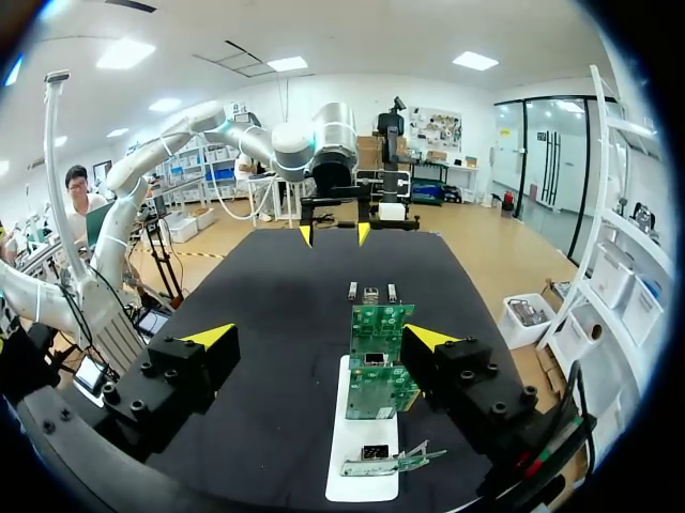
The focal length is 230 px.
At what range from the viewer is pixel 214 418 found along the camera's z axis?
21.5 cm

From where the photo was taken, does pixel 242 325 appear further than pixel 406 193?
No

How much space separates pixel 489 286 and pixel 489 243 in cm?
97.5

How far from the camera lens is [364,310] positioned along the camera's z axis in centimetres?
22.2

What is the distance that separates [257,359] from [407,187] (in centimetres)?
345.2

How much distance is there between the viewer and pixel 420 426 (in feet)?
0.66

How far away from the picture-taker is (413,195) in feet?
11.63

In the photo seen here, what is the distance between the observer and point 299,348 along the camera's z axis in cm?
34.3

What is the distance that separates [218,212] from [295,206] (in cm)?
159.9

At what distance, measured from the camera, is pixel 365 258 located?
604mm

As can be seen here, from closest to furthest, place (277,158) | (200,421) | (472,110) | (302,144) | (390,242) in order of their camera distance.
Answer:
1. (200,421)
2. (302,144)
3. (277,158)
4. (390,242)
5. (472,110)

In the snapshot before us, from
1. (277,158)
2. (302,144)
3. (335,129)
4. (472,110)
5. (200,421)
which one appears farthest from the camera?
(472,110)

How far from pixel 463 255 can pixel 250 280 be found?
216.0 cm

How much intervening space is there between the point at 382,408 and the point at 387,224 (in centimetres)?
238.1

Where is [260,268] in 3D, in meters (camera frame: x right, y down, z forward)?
(-0.173, 0.054, 0.572)

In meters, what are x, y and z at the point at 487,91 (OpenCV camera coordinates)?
(3.210, -3.141, 2.795)

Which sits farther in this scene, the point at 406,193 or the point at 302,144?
the point at 406,193

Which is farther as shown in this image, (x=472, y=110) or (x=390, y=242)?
(x=472, y=110)

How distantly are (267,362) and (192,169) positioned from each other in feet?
17.12

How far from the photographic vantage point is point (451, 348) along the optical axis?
0.07 meters

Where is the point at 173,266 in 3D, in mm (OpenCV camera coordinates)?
(-1651, 201, 2032)

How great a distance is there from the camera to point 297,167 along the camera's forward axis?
0.54 meters

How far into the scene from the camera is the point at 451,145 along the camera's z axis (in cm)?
351.6
